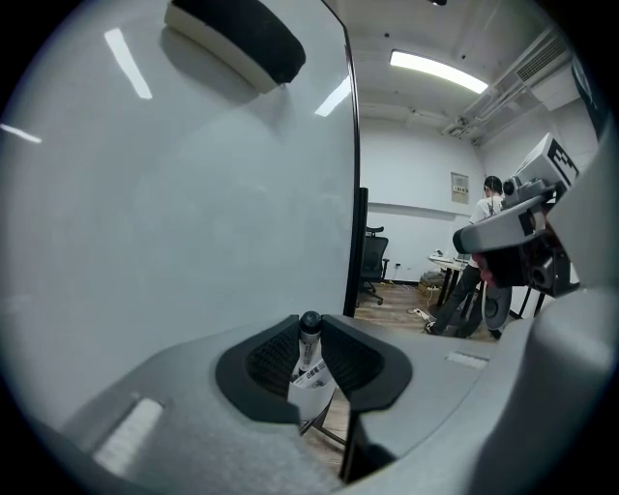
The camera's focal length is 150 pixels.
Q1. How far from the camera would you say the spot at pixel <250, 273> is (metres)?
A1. 0.112 m

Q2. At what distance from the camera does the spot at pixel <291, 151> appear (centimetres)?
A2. 12.5 cm

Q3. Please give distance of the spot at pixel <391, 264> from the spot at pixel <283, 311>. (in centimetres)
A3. 283.8 cm

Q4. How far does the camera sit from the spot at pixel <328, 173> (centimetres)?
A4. 17.9 cm

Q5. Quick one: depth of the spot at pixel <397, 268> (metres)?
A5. 2.478 m

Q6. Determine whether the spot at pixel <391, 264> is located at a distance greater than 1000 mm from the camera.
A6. Yep

